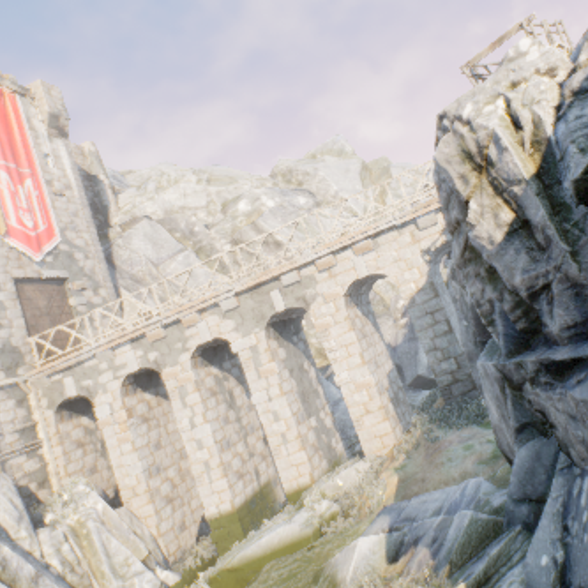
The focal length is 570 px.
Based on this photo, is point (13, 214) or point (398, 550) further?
point (13, 214)

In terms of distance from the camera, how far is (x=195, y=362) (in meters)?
20.9

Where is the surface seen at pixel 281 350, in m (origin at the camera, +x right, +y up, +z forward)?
(-0.35, -1.88, 20.61)

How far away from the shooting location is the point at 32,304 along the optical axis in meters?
24.6

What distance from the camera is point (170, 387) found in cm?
2093

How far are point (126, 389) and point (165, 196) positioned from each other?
64.3 ft

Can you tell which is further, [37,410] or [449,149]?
[37,410]

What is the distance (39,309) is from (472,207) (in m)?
20.7

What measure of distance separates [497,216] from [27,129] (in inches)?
1001

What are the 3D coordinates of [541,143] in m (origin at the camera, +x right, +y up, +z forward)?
(3.62, 2.20, 7.77)

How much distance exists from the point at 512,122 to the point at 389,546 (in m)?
8.13

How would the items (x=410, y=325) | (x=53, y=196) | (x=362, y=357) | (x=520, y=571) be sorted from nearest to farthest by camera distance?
(x=520, y=571)
(x=362, y=357)
(x=53, y=196)
(x=410, y=325)

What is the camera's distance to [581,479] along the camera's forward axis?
8.50 m

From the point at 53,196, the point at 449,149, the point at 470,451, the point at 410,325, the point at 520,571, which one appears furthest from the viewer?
the point at 410,325

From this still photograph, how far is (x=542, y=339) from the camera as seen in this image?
908 cm

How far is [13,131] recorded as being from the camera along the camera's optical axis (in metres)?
26.5

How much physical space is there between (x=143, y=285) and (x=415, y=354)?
610 inches

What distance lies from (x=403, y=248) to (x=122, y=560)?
13.2 metres

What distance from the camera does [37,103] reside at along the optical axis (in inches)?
1133

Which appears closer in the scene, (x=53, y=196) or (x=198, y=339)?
(x=198, y=339)

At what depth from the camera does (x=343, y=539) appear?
44.5 ft

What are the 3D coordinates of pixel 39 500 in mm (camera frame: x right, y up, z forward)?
(-8780, -7031, 21672)

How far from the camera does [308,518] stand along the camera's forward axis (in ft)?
49.1
